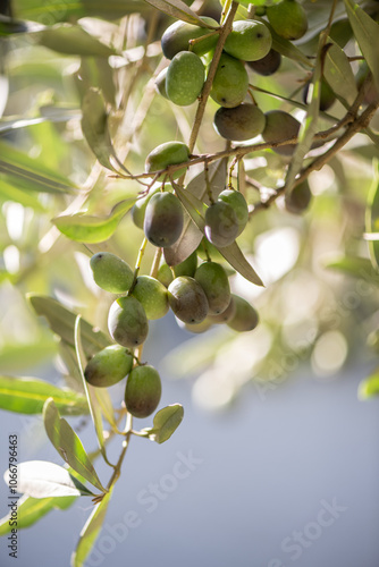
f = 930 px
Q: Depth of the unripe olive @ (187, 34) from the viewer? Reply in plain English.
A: Maybe 35.5 centimeters.
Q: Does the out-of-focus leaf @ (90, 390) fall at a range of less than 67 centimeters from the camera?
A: yes
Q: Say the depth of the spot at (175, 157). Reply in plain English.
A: The camera is 34.4 centimeters from the spot at (175, 157).
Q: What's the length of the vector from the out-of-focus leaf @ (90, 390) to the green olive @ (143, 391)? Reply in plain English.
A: My estimate is 3.2 centimeters.
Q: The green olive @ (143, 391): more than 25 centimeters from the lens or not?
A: yes
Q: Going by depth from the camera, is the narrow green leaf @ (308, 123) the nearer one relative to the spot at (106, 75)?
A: yes
